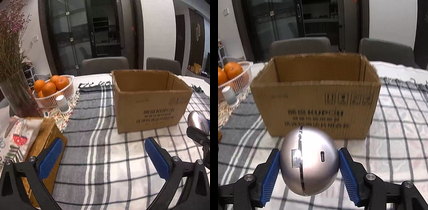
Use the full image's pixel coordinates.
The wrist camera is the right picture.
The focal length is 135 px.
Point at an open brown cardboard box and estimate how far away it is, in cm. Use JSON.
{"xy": [317, 105], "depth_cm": 23.3}
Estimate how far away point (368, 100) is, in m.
0.21
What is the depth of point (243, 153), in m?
0.29
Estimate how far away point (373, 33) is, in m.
1.11
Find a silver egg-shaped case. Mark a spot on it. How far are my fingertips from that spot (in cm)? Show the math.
Where the fingertips would meet: pixel (309, 153), depth: about 12.9 cm
Silver egg-shaped case: pixel (309, 163), depth: about 10.0 cm
Forward = object depth - fingertip depth = 10.0 - 12.9 = -2.9 cm
Right of the fingertips: about -0.1 cm
Down from the fingertips: about 0.0 cm
Straight-line distance = sqrt(forward^2 + right^2 + down^2) = sqrt((-2.9)^2 + (-0.1)^2 + 0.0^2) = 2.9 cm
